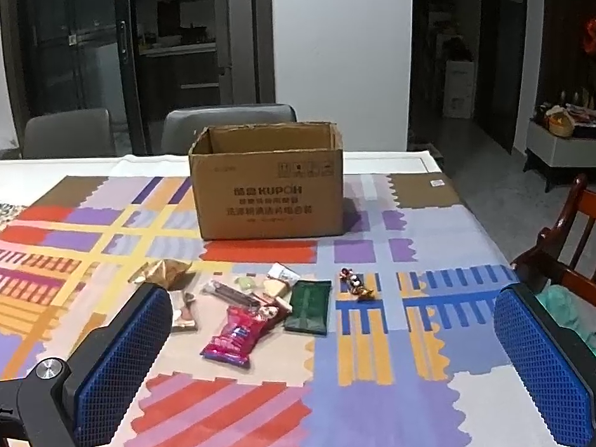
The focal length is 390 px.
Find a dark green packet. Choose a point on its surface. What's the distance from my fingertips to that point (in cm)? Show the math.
Where the fingertips would meet: at (336, 277), depth ~ 12.9 cm
Dark green packet: at (310, 306), depth ~ 47.6 cm
Ahead = object depth - fingertip depth = 47.6 - 12.9 = 34.7 cm
Right of the fingertips ~ -3.1 cm
Down from the fingertips ~ 13.7 cm
Distance = sqrt(ahead**2 + right**2 + down**2) = sqrt(34.7**2 + (-3.1)**2 + 13.7**2) = 37.4 cm
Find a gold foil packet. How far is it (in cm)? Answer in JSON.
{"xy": [162, 272], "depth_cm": 49.3}
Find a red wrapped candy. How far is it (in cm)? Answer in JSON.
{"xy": [235, 338], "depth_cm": 40.2}
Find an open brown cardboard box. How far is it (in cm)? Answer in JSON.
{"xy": [268, 180], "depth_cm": 58.5}
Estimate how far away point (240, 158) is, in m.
0.568
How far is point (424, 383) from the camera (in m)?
0.368
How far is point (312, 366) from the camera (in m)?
0.395
